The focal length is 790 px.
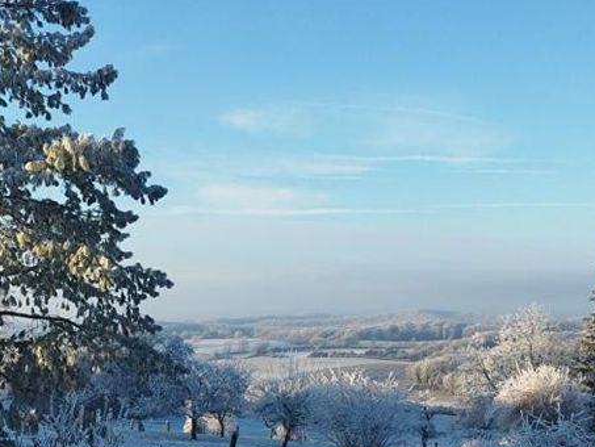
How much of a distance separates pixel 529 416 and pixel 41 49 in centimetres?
1628

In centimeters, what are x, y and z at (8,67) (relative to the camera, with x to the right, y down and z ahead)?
(-567, -298, 1702)

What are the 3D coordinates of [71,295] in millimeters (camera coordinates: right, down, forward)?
(-4391, 1472, 16020)

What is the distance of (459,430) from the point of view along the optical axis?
4411 centimetres

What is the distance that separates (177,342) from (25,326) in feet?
93.0

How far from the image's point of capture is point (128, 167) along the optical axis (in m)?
16.2

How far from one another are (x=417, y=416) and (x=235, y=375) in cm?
1698

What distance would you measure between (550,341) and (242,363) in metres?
20.0

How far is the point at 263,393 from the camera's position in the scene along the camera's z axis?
31.8m

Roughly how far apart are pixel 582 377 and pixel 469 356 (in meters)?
30.0

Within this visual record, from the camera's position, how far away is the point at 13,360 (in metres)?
16.4

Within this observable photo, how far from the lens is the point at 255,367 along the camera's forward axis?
51.4 m

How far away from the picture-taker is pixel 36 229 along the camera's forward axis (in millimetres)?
15677

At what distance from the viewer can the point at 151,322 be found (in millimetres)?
16760

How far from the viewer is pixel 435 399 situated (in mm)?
67662

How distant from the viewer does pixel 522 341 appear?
152 ft

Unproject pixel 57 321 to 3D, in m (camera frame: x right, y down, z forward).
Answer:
(-4.83, 2.05, 16.50)
